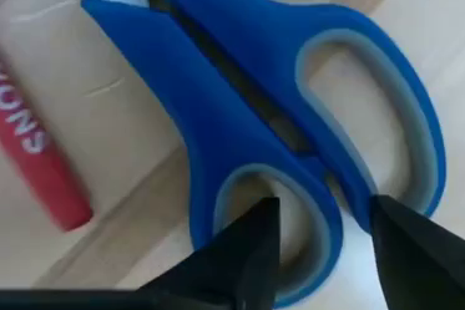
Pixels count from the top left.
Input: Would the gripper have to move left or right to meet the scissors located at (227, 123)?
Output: left
